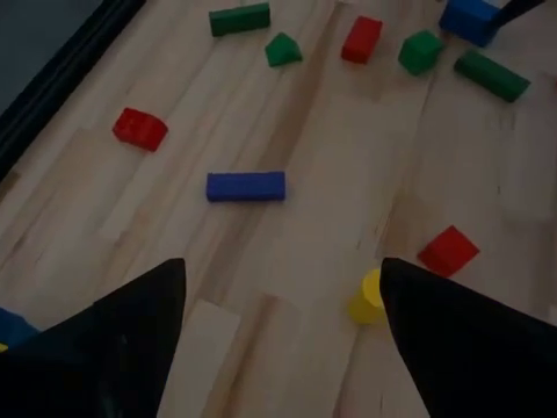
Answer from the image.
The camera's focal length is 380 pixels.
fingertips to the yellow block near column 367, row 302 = 7cm to the right, 10cm down and 13cm forward.
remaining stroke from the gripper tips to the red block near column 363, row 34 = 39cm.
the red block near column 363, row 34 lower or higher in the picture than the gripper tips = Higher.
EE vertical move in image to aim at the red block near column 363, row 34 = Up.
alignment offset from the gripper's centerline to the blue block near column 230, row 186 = 3cm to the left and 4cm down.
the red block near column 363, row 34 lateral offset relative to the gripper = 12cm to the right.
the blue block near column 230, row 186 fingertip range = 25cm.
